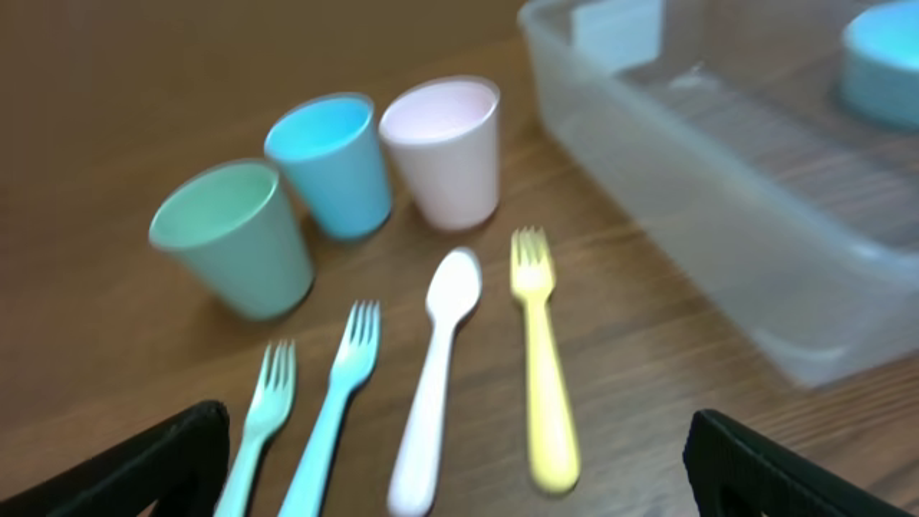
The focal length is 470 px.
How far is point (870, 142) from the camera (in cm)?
31.6
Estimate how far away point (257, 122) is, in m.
0.548
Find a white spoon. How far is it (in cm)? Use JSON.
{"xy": [454, 289], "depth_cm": 29.3}
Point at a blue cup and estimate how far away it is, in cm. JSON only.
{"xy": [336, 180], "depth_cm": 31.3}
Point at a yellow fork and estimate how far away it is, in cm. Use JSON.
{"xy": [553, 451], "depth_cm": 21.2}
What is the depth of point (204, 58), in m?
0.527
